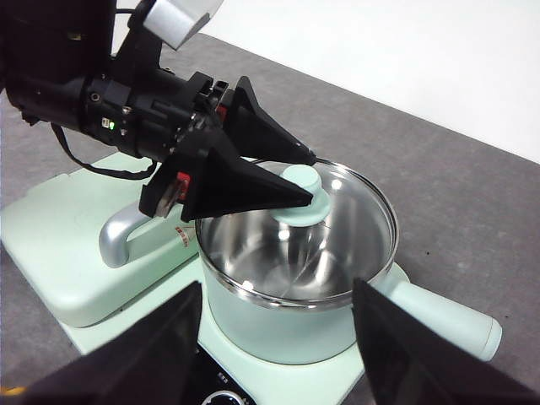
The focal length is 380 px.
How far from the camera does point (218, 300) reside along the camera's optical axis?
0.292m

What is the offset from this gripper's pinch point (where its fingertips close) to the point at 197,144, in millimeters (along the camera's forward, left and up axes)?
(100, 48, 63)

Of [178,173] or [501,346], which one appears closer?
[178,173]

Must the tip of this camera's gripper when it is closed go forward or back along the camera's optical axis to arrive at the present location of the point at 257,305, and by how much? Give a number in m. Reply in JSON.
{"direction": "forward", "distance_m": 0.132}

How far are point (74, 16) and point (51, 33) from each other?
0.64 inches

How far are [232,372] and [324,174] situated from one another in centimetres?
18.1

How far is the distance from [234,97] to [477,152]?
501mm

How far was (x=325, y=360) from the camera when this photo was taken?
307 mm

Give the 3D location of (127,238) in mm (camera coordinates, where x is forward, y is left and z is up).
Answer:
(329, 128, -32)

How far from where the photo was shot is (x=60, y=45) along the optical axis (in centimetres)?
20.9

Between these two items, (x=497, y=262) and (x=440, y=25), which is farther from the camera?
(x=440, y=25)

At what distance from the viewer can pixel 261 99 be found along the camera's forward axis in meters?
0.746

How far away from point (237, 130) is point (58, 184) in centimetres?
23.7

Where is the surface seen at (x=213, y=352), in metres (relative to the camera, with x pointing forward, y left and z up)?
(0.310, 0.051, -0.123)

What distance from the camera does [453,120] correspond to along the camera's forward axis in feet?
2.218

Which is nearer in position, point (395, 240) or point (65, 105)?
point (65, 105)

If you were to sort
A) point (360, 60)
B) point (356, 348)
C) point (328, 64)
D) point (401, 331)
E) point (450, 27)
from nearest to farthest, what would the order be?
1. point (401, 331)
2. point (356, 348)
3. point (450, 27)
4. point (360, 60)
5. point (328, 64)

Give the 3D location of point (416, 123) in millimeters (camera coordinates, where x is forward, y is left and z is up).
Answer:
(692, -253, 141)

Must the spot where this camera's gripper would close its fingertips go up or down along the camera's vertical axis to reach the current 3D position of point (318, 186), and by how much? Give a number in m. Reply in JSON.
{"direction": "up", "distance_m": 0.040}

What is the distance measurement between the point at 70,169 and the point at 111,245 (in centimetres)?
31.3

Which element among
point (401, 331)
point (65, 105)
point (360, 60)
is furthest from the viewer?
point (360, 60)

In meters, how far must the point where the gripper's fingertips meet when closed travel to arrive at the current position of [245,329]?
0.178

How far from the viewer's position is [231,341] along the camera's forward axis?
0.316 meters

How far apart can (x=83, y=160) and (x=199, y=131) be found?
0.426 meters

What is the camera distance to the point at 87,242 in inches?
13.60

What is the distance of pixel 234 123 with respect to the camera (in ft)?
0.953

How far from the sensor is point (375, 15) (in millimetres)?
682
